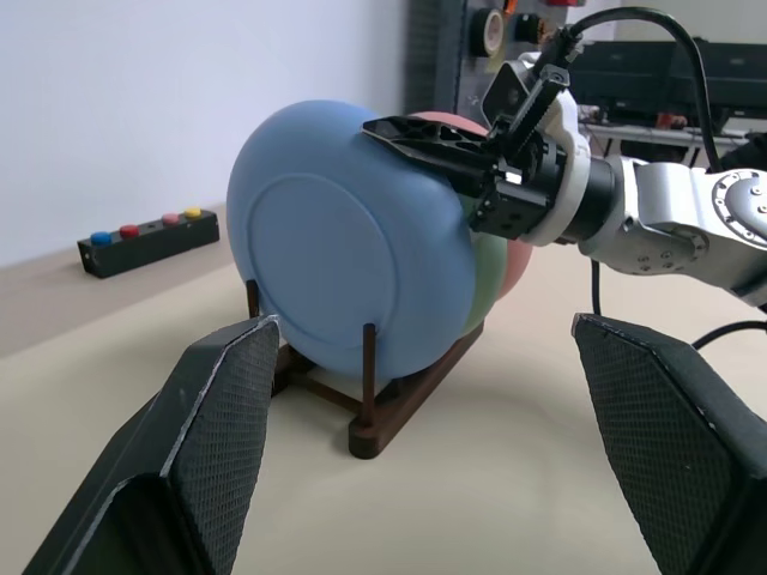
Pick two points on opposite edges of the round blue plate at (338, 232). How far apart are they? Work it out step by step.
True size ≈ 18.0 cm
Opposite edges: (247, 141), (451, 345)
Apparent size = sqrt((451 - 247)^2 + (345 - 141)^2) = 288 px
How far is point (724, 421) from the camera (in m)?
0.06
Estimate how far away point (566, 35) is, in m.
0.24
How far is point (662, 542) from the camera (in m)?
0.07
